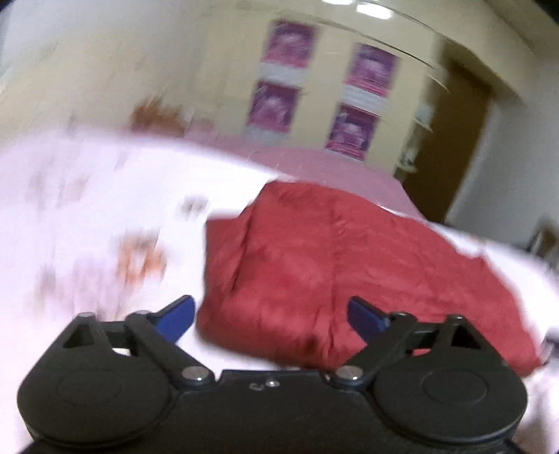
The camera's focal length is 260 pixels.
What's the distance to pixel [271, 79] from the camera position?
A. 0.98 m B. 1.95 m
B.
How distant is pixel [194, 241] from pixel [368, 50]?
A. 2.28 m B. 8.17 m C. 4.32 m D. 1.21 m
A.
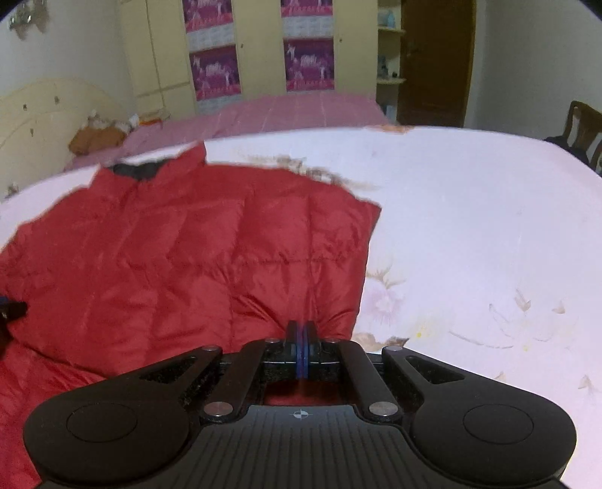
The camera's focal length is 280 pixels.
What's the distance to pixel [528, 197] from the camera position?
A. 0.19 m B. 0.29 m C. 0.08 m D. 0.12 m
B.
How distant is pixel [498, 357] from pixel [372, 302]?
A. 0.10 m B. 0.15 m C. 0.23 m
A.
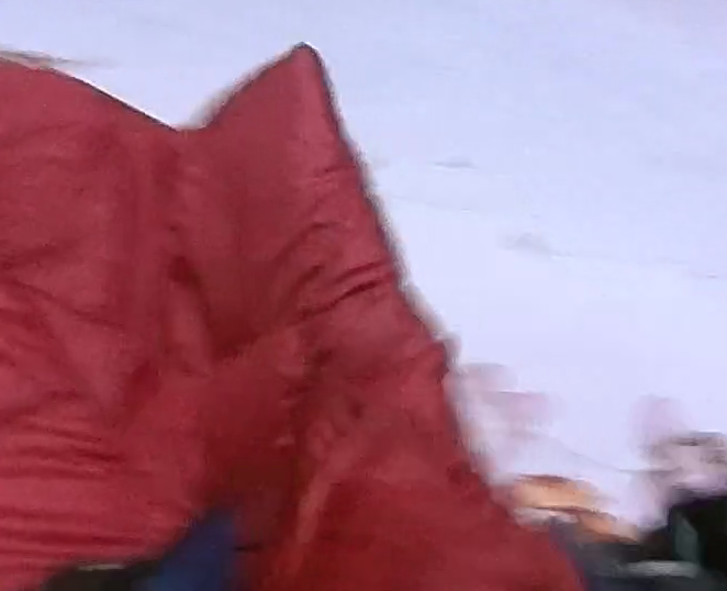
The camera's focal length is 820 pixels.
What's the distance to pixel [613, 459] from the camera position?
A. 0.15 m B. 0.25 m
B.
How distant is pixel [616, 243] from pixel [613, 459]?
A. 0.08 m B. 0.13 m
B.
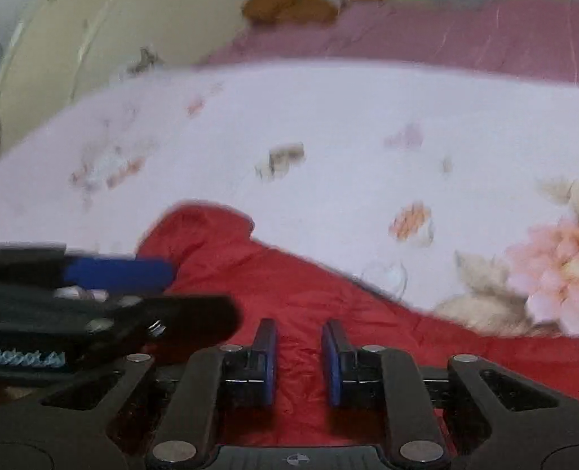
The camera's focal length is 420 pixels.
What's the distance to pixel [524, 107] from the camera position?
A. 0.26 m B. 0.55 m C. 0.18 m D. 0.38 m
D.
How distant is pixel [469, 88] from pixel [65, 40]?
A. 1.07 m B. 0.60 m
A.
